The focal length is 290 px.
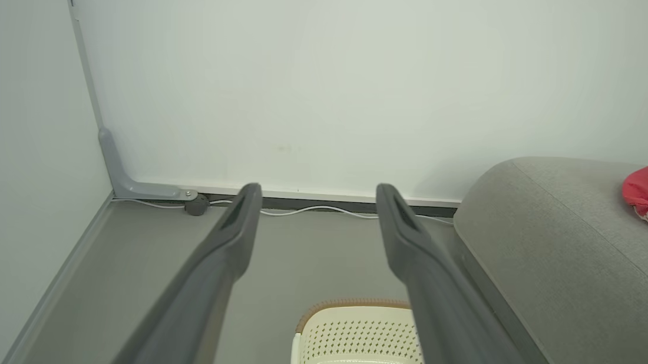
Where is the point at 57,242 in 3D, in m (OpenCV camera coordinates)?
(-0.451, 0.104, 0.449)

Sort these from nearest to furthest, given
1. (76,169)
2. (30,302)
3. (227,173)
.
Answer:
1. (30,302)
2. (76,169)
3. (227,173)

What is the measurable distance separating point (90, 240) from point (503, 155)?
1.030 metres

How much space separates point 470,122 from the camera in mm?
719

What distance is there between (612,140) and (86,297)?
1.329 metres

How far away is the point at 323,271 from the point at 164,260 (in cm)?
34.5

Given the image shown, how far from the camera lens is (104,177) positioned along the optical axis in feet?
1.939

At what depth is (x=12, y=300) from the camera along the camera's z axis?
357mm

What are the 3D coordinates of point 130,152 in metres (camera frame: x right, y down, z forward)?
(-0.444, -0.067, 0.629)

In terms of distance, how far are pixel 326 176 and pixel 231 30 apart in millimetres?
401

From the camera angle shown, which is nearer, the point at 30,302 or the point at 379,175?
the point at 30,302

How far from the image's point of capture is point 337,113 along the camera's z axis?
2.158 feet

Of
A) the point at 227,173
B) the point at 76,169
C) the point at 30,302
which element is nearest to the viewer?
the point at 30,302

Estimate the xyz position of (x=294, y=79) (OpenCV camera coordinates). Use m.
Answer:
(-0.061, -0.215, 0.596)

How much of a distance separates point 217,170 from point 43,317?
42.0 cm

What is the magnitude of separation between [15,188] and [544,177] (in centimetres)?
86.7

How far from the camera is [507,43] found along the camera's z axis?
60.9 cm

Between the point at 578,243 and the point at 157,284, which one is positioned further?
the point at 157,284

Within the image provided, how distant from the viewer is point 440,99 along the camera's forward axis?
0.671 metres

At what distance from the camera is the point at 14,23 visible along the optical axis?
32.7 cm

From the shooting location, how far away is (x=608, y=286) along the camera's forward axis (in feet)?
1.327

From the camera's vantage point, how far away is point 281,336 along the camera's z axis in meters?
0.519

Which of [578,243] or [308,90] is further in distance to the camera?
[308,90]
